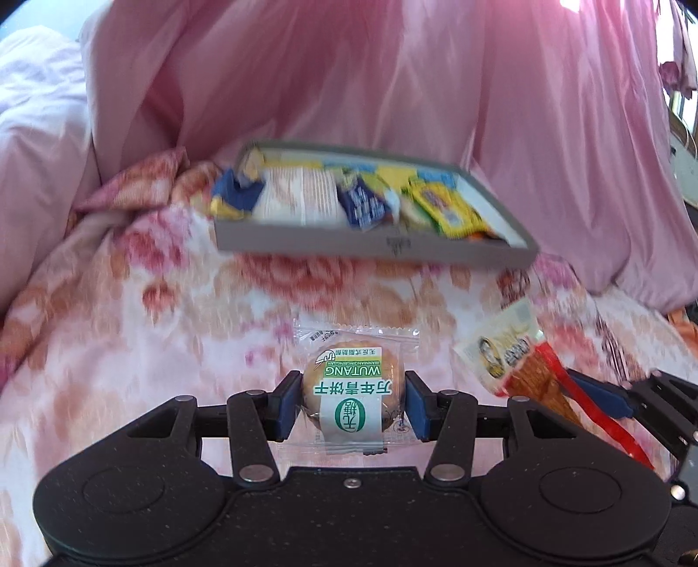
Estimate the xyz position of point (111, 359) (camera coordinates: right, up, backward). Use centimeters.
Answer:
(-20.3, -4.8, -21.8)

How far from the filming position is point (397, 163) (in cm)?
47.9

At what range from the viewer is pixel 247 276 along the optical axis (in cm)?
31.9

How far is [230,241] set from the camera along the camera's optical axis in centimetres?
26.9

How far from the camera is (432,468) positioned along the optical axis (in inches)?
2.44

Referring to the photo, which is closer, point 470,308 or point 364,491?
point 364,491

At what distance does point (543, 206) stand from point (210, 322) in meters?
0.595

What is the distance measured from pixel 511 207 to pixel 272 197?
438 millimetres

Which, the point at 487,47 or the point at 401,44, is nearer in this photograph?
the point at 401,44

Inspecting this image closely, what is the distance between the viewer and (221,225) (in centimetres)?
25.6

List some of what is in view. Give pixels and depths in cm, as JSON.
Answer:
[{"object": "floral bedspread", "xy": [131, 349], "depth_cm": 23.1}, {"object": "pink quilt", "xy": [392, 87], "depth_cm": 42.9}, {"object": "wrapped round biscuit", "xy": [352, 399], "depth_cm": 12.3}]

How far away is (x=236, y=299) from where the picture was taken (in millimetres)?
304

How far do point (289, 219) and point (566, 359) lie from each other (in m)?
0.345

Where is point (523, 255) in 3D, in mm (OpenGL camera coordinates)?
(189, 52, -324)

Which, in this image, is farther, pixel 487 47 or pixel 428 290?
pixel 487 47

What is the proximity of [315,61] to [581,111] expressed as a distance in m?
0.508

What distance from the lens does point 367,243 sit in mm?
286

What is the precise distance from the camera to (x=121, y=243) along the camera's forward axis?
0.290m
